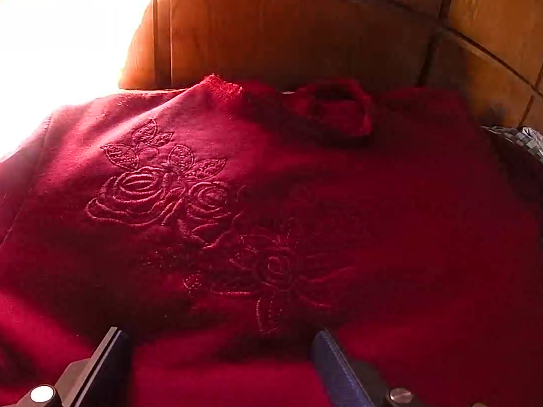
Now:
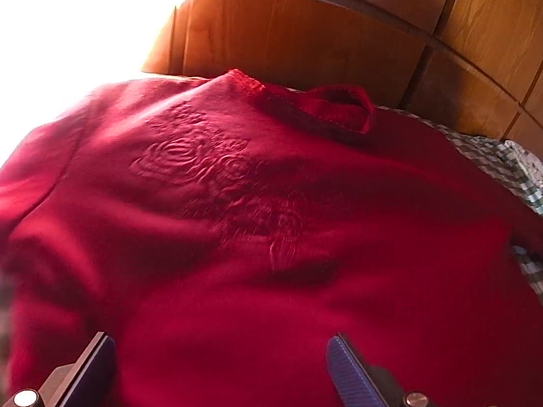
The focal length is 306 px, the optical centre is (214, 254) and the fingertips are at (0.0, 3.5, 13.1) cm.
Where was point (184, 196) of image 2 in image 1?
[147, 243]
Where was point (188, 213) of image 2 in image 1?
[153, 265]
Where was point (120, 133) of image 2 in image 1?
[74, 167]
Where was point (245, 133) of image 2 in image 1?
[223, 150]
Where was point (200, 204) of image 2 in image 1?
[167, 251]
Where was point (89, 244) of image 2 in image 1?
[39, 313]
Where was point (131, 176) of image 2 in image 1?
[85, 222]
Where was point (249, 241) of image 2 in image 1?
[231, 295]
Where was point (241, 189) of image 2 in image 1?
[218, 225]
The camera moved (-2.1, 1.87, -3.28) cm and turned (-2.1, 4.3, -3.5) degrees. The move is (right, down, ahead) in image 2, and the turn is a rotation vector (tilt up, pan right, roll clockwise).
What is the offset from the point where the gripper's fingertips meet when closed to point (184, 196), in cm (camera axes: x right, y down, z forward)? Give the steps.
Same point in image 1: (147, 243)
Lens distortion: small
Corrected for the turn = (147, 243) rotated by (2.1, -4.3, 3.5) degrees = (123, 227)
Disparity in x = 123 - 184 = -61 px
Pixels from centre = 123 - 214 = -91 px
Depth = (focal length · move right - pixels from centre · move ahead) / disparity = (306 · (-2.1) - (-91) · (-3.28)) / (-61) = (-642.6 - 298.48) / (-61) = -941.08 / (-61) = 15.4 cm
Right of the camera = (x - centre x) · depth / focal length = (184 - 214) · 15.4 / 306 = -1.5 cm
Down from the camera = (y - centre y) · depth / focal length = (196 - 254) · 15.4 / 306 = -2.9 cm
Offset = (right, down, depth) - fingertips = (-1.5, -2.9, 15.4) - (0.0, 3.5, 13.1) = (-1.5, -6.4, 2.3) cm
If I closed now, would that point be between the fingertips? no
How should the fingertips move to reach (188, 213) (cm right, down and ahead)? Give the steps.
Same point in image 1: (153, 265)
Lens distortion: small
Corrected for the turn = (153, 265) rotated by (2.1, -4.3, 3.5) degrees = (129, 249)
Disparity in x = 129 - 188 = -59 px
Pixels from centre = 129 - 214 = -85 px
Depth = (focal length · move right - pixels from centre · move ahead) / disparity = (306 · (-2.1) - (-85) · (-3.28)) / (-59) = (-642.6 - 278.8) / (-59) = -921.4 / (-59) = 15.6 cm
Right of the camera = (x - centre x) · depth / focal length = (188 - 214) · 15.6 / 306 = -1.3 cm
Down from the camera = (y - centre y) · depth / focal length = (213 - 254) · 15.6 / 306 = -2.1 cm
Offset = (right, down, depth) - fingertips = (-1.3, -2.1, 15.6) - (0.0, 3.5, 13.1) = (-1.3, -5.6, 2.5) cm
If I closed now, would that point be between the fingertips? no
